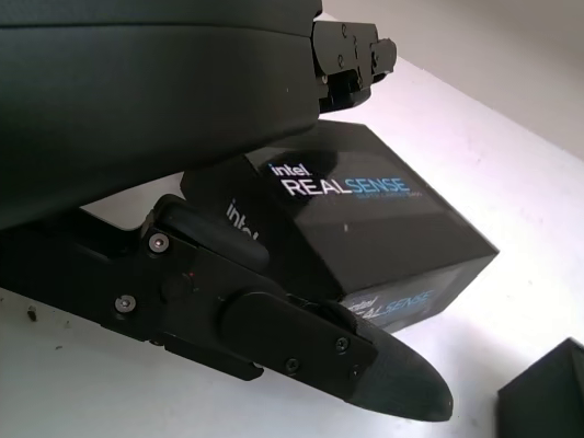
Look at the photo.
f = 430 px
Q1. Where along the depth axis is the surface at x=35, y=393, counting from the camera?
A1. The camera is 3.7 inches from the surface at x=35, y=393.

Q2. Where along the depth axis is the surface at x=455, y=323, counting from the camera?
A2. The camera is 6.7 inches from the surface at x=455, y=323.

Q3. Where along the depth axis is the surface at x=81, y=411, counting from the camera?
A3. The camera is 3.8 inches from the surface at x=81, y=411.

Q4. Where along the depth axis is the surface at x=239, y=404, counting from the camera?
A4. The camera is 4.5 inches from the surface at x=239, y=404.

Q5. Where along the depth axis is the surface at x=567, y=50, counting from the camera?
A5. The camera is 15.4 inches from the surface at x=567, y=50.

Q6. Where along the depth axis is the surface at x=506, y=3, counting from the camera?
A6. The camera is 15.1 inches from the surface at x=506, y=3.

